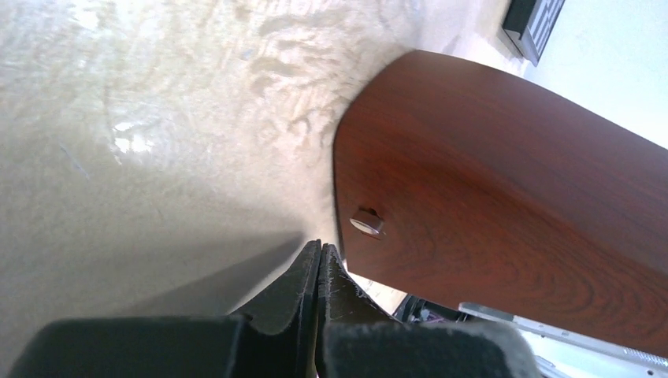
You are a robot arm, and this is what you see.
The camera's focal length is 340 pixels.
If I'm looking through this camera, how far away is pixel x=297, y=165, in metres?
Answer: about 0.126 m
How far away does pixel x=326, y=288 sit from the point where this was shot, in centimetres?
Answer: about 9.0 cm
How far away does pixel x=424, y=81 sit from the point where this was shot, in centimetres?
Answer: about 14.2 cm
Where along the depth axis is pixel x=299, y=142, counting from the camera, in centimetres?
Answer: about 12.2 cm
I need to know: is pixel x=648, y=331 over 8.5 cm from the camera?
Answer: yep
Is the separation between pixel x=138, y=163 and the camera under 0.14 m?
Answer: yep
